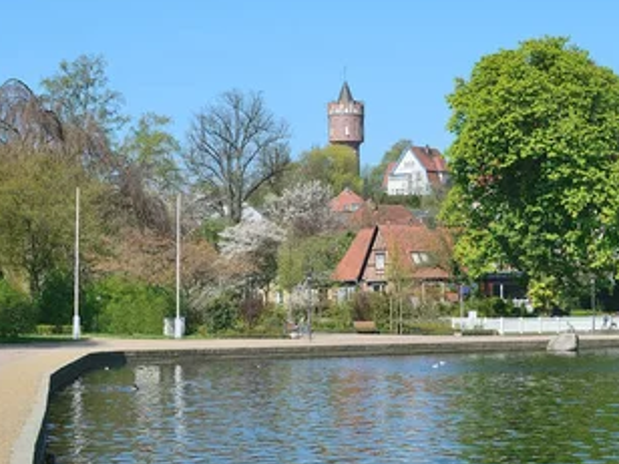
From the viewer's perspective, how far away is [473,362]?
51.8 m

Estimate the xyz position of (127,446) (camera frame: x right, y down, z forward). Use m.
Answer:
(-3.13, 3.70, 23.97)

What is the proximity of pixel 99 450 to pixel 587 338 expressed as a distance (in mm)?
43027

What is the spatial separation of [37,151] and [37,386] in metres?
41.9

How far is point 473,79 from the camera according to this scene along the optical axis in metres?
70.8

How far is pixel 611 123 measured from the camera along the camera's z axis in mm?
68446

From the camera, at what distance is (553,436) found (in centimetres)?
2548

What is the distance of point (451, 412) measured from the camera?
30.6 metres

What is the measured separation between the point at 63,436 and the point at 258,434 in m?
3.58

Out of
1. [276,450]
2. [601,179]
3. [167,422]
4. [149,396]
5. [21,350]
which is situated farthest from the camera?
[601,179]

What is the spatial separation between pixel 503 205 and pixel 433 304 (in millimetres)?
8256

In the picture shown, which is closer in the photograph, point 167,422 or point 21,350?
point 167,422

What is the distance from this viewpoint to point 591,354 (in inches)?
2248

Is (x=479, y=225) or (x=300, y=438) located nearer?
(x=300, y=438)

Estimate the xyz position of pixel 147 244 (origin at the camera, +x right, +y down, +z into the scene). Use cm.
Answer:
(-898, 67, 7740)

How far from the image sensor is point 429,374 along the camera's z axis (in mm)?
44676

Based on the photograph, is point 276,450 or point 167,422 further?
point 167,422

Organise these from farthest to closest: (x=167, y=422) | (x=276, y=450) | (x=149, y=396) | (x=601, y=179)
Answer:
(x=601, y=179) → (x=149, y=396) → (x=167, y=422) → (x=276, y=450)

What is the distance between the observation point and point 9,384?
103 ft

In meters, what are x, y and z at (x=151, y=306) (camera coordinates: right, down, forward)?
(-7.43, 3.50, 65.65)

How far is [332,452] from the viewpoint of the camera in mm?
23157

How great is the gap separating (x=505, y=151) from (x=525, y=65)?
4526 millimetres

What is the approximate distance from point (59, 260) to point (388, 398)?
116 feet
